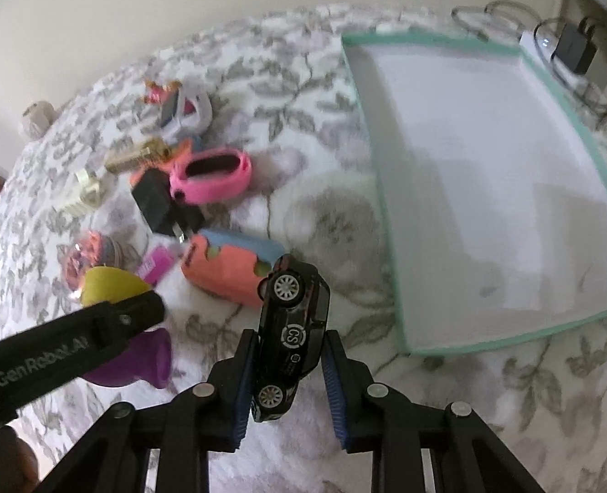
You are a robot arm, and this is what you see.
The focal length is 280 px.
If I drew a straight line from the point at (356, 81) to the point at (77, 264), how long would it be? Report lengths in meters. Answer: 0.305 m
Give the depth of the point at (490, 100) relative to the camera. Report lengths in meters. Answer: 0.197 m
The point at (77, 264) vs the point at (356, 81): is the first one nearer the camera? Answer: yes
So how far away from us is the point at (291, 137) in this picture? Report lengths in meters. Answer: 0.220 m
